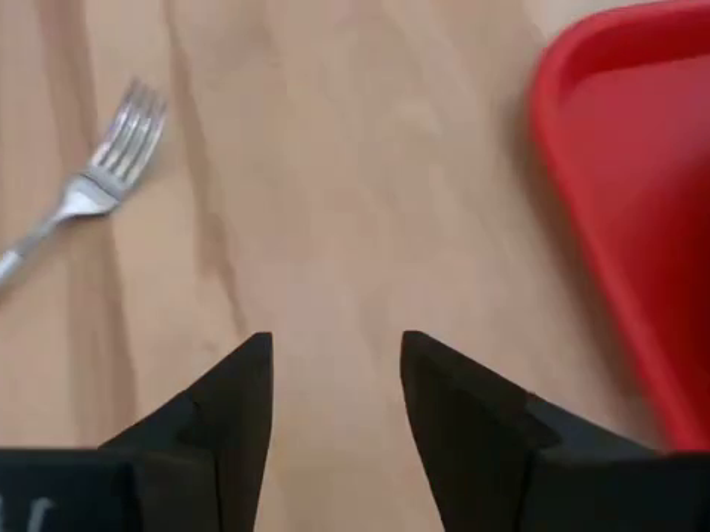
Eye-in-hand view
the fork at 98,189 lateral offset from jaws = Left by 3.9 inches
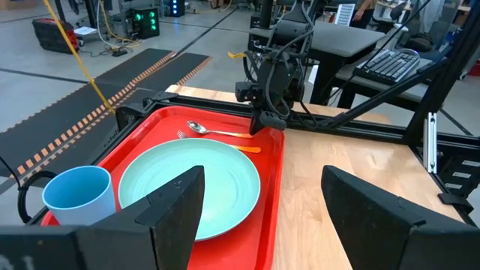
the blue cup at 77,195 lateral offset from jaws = Left by 9.9 inches
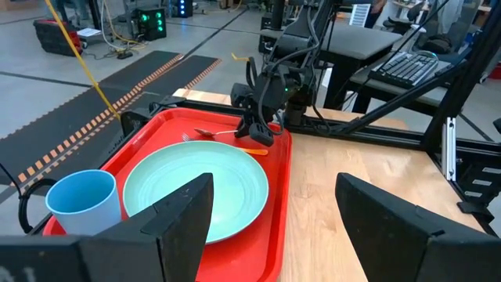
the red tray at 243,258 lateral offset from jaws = Left by 1.0 inches
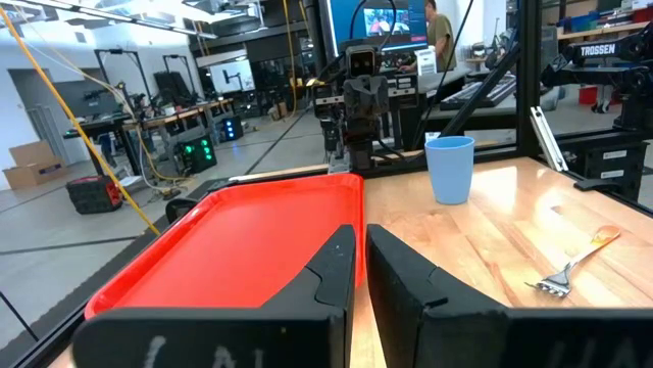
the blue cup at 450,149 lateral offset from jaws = Right by 6.9 inches
